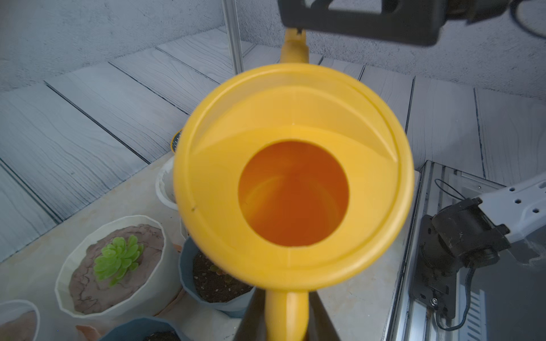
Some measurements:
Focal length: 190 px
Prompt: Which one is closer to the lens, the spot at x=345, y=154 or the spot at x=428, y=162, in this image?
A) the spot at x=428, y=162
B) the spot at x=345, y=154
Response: B

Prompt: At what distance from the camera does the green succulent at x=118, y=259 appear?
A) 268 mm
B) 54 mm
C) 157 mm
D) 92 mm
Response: A

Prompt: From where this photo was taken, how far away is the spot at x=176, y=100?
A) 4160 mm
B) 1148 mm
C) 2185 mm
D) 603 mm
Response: D

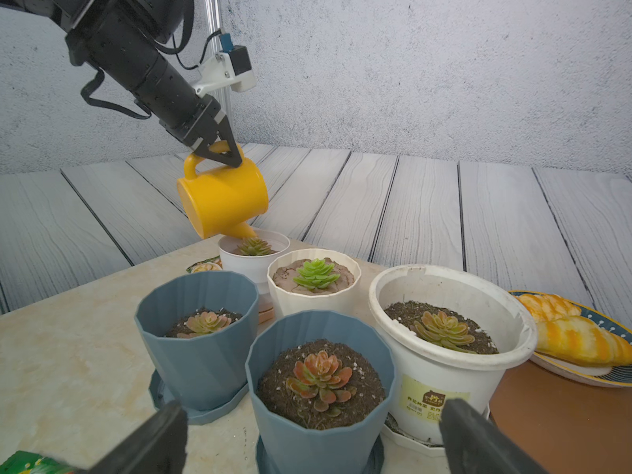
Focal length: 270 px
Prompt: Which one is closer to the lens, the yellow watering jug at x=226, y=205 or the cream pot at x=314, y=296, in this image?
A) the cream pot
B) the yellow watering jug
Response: A

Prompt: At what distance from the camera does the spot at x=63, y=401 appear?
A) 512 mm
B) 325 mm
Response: B

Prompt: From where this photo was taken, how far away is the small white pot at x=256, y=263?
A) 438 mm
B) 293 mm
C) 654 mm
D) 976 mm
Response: A

